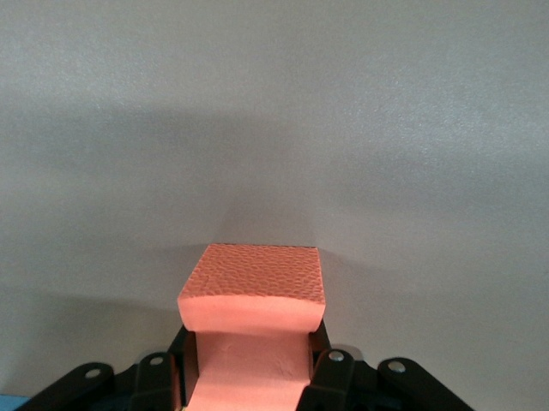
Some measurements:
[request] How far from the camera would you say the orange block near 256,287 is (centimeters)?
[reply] Around 13.5 centimeters.
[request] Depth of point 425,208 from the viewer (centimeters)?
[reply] Estimated at 18.0 centimeters.
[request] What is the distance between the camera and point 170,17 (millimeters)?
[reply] I'd estimate 161 millimeters.
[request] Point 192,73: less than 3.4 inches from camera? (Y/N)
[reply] N
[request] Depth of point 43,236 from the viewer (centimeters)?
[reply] 18.8 centimeters, roughly.
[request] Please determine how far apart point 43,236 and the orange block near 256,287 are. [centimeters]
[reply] Just about 13.7 centimeters.
